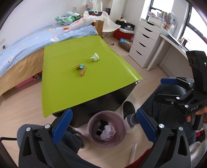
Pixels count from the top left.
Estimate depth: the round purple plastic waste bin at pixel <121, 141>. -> 33.8 cm
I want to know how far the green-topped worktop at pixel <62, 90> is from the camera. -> 27.0 cm
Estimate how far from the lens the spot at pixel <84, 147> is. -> 40.1 cm
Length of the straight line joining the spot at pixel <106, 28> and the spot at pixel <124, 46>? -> 47.5 cm
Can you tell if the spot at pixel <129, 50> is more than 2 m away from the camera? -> No
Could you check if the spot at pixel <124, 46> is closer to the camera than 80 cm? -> No
